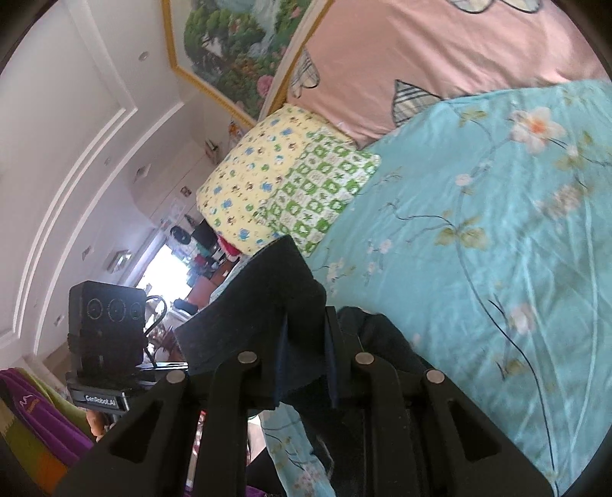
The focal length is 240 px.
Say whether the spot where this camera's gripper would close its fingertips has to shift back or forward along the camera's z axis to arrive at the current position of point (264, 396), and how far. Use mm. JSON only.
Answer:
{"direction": "back", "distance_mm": 64}

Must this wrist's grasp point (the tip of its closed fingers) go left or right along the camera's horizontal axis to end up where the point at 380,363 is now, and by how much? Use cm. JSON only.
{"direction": "right", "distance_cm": 2.6}

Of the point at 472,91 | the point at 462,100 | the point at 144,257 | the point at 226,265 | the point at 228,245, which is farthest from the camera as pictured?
the point at 144,257

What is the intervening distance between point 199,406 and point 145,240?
14.699 ft

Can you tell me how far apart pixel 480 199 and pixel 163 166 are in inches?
126.72

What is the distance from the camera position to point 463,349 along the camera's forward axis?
0.168 m

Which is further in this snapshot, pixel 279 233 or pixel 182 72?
pixel 182 72

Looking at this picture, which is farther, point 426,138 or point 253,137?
point 253,137

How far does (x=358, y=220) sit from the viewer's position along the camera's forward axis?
513mm

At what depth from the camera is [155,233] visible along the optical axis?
136.57 inches

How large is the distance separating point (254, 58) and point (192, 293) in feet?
8.183

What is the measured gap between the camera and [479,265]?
20.5cm

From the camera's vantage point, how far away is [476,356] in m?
0.151

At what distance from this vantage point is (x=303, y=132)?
2.308 feet

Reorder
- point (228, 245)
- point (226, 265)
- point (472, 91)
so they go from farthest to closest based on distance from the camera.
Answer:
point (226, 265) → point (228, 245) → point (472, 91)

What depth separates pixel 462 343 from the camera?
0.566ft

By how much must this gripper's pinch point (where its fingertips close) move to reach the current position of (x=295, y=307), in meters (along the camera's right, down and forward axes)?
(-0.005, -0.008, -0.011)

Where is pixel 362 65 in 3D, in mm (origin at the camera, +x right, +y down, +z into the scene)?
(137, -441, 419)

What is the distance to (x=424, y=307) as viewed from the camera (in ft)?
0.789

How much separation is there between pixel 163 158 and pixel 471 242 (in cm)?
311.9

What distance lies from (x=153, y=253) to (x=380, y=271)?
14.341 ft

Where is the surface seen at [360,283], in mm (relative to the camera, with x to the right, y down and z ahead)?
(91, 53, 370)

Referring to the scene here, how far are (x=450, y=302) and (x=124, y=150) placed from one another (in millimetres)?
2669

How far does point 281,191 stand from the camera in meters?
0.683

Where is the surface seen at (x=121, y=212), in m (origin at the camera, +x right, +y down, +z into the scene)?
(-2.483, -0.519, 2.448)

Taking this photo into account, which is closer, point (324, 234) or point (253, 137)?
point (324, 234)

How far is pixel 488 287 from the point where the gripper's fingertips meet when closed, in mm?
191
